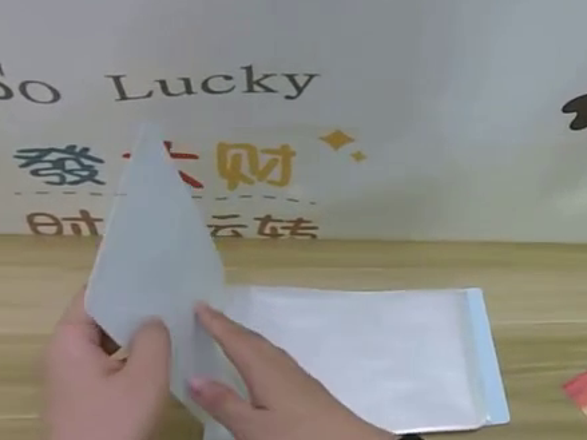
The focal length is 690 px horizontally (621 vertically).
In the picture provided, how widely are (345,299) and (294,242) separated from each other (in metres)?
0.11

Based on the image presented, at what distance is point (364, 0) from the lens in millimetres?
427

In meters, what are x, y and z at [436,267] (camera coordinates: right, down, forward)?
(0.136, 0.052, 0.660)

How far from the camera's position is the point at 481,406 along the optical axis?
1.783 ft

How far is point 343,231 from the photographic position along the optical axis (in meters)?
0.67

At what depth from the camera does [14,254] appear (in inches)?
27.46

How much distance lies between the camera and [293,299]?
0.60 metres

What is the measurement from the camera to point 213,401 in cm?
45.4

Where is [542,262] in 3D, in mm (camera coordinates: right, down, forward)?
(244, 48, 657)

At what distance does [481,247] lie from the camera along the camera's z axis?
0.67 m

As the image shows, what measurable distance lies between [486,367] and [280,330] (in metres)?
0.17

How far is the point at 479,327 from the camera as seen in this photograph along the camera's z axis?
595mm

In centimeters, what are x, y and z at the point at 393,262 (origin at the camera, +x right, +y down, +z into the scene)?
(9.5, 4.6, 66.7)

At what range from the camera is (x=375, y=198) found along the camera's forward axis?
2.044 feet
